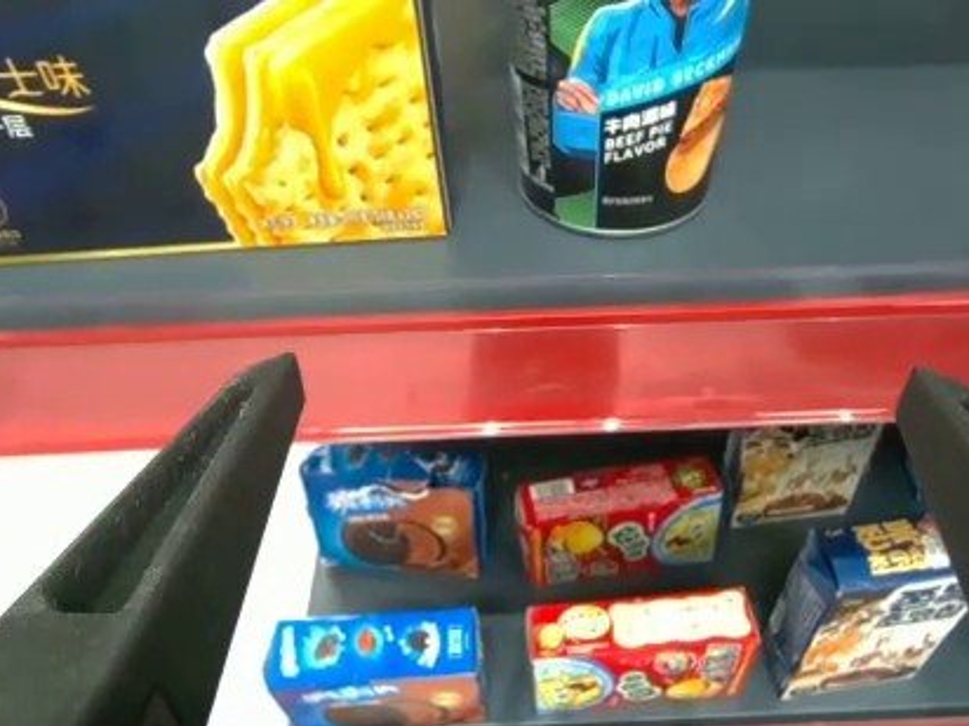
Prompt: What's the end-to-end length of the cracker box located at <640, 649>? Give it in centimetres. Tell me briefly.
Response: 14.1 cm end to end.

Prompt: If I'm looking through this camera, how far away is the red shelf lip located at <629, 367>? Give it in centimetres. Tell me briefly.
Response: Close to 24.0 cm.

Prompt: The cracker box located at <640, 649> — depth? Give it in centimetres. Tell me briefly.
Response: Looks like 47.8 cm.

